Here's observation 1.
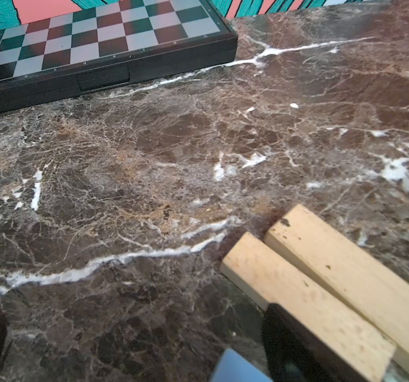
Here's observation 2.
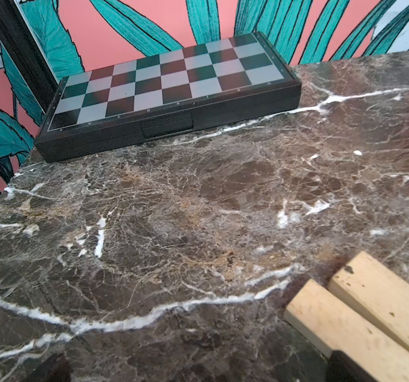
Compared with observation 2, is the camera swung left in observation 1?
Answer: No
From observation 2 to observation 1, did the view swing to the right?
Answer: Yes
